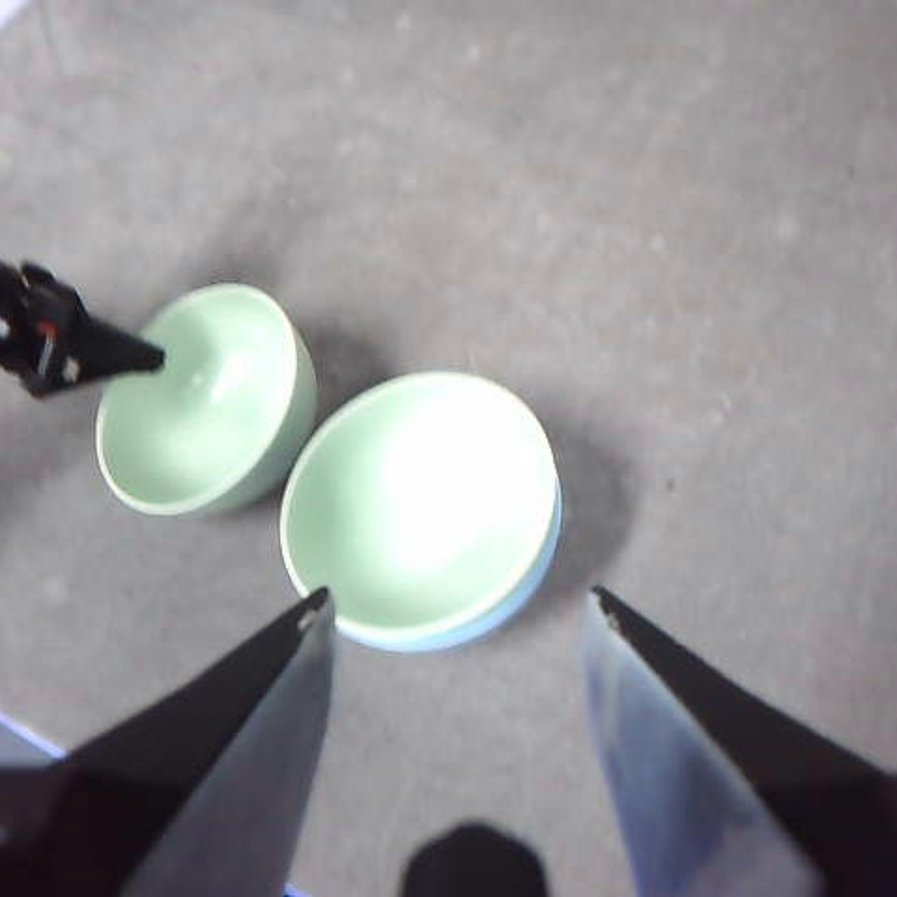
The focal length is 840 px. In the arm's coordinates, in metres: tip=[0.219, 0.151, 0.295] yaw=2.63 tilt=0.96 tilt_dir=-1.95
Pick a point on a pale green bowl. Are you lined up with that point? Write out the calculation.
Pale green bowl: pixel (199, 434)
Going straight down, the gripper lands at: (575, 859)
Gap right in the image ~ -0.209 m
Gap up in the image ~ 0.231 m
Image right, in the arm's axes = (cos(yaw), sin(yaw)) = (cos(2.63), sin(2.63)) = (-0.872, 0.490)
Image up, in the arm's axes = (-sin(yaw), cos(yaw)) = (-0.490, -0.872)
Move = gap right * image right + gap up * image up = -0.209 * (-0.872, 0.490) + 0.231 * (-0.490, -0.872) = (0.069, -0.304) m
New position = tip + move = (0.219, 0.151) + (0.069, -0.304) = (0.288, -0.153) m
Distance to move = sqrt(0.069**2 + (-0.304)**2) = 0.312 m
Lined up (within 0.02 m)? 0.312 >= 0.02, so no
